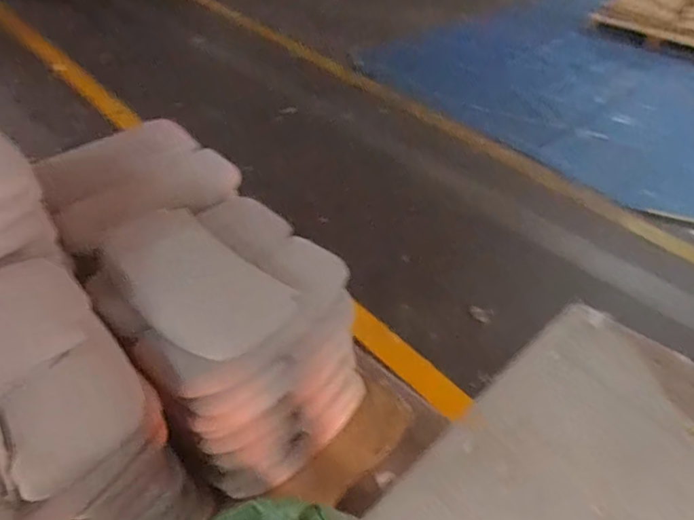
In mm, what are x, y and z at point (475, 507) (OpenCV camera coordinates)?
(152, 293, 610)

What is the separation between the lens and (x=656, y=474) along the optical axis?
648 millimetres

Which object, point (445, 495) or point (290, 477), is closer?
point (445, 495)

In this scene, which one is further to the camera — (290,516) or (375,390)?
(375,390)

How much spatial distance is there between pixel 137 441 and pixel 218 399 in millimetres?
162

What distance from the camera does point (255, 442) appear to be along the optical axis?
1.116 metres

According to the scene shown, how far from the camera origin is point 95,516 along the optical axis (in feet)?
2.773

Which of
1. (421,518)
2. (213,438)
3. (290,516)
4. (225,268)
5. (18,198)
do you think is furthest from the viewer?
(225,268)

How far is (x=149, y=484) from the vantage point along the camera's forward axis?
0.933 metres

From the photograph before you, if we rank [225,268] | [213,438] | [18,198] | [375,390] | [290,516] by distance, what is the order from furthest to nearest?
1. [375,390]
2. [225,268]
3. [213,438]
4. [18,198]
5. [290,516]

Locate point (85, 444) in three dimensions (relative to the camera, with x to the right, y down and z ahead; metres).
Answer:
(-0.399, 0.281, 0.784)

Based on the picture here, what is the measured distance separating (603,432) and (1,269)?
40.39 inches

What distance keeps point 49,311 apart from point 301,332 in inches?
18.23

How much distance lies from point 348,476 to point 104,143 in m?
1.105

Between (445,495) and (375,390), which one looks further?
(375,390)

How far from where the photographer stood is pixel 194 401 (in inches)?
37.17

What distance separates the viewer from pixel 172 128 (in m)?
1.351

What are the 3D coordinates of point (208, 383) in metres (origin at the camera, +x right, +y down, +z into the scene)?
(-0.254, 0.227, 0.941)

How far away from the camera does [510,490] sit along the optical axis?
0.629m

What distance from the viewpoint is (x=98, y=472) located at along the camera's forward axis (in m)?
0.791

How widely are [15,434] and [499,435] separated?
0.707 meters

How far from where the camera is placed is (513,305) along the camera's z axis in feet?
8.008

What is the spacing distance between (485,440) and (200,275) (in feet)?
2.381
